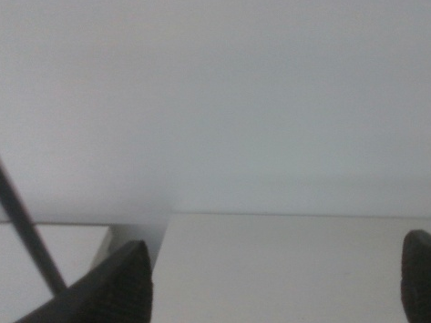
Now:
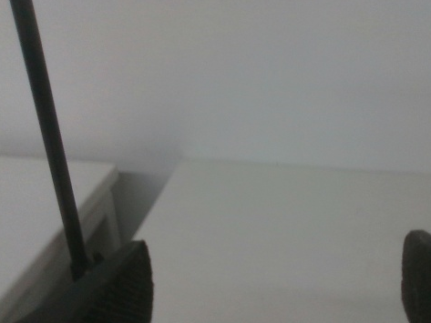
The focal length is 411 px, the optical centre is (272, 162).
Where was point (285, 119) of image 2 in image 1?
[273, 180]
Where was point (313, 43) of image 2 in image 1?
[297, 116]
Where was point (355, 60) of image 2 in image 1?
[339, 128]
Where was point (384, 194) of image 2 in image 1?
[373, 250]
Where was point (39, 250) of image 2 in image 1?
out of view
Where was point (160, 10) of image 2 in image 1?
[138, 93]
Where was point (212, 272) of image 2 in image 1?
out of view
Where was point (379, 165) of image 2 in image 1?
[367, 213]
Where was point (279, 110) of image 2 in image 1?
[266, 173]
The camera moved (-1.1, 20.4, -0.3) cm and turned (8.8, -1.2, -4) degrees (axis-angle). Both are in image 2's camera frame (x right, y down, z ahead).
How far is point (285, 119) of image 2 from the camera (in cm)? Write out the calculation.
Match in image 1: (273, 180)
Lens distortion: small
With the camera's turn undone = (273, 180) rotated by (-8.8, 1.2, 4) degrees = (278, 244)
Shift in y = 244 - 119 = 125 px
Pixels from centre = 244 - 162 = 82 px
Depth = (focal length × move down - pixels from centre × move ahead) / shift = (411 × 20.4 - 82 × (-0.3)) / 125 = (8384.4 - (-24.6)) / 125 = 8409 / 125 = 67.3 cm
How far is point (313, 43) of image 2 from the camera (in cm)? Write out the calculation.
Match in image 1: (297, 116)
Lens distortion: small
With the camera's turn undone = (297, 116) rotated by (-8.8, 1.2, 4) degrees = (306, 181)
Shift in y = 181 - 43 = 138 px
Pixels from centre = 181 - 162 = 19 px
Depth = (focal length × move down - pixels from centre × move ahead) / shift = (411 × 20.4 - 19 × (-0.3)) / 138 = (8384.4 - (-5.7)) / 138 = 8390.1 / 138 = 60.8 cm
